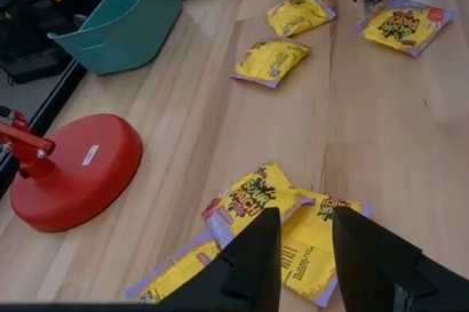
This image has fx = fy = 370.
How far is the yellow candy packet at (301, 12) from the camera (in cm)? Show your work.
Real size ≈ 7.6 cm
Edges: (270, 25), (325, 3)
Size in the image = √((325 - 270)² + (25 - 3)²) = 59 px
Distance = focal length × real size / size in the image = 370 × 7.6 / 59 = 47.7 cm
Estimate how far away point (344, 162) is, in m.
0.313
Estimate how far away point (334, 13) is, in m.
0.456
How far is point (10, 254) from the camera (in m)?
0.371
